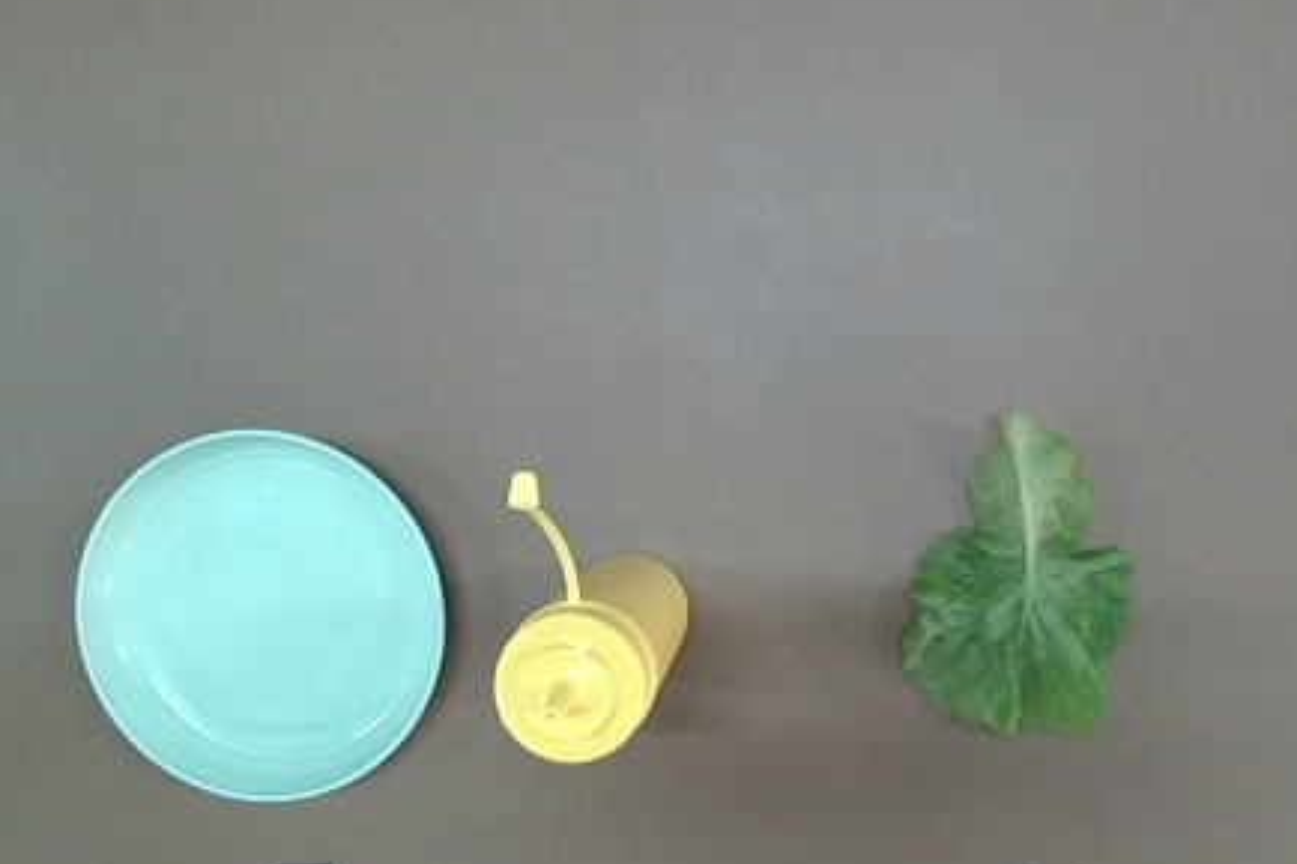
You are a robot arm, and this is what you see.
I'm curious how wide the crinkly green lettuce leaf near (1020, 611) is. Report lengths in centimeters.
approximately 10.7 centimeters
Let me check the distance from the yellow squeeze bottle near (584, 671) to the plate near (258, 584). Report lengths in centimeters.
approximately 26.7 centimeters
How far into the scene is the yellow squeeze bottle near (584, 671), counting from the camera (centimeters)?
approximately 44.9 centimeters
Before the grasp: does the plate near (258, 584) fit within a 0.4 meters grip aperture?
yes
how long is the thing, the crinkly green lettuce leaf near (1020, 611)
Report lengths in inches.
approximately 6.1 inches
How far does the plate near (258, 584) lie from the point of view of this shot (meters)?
approximately 0.622 meters
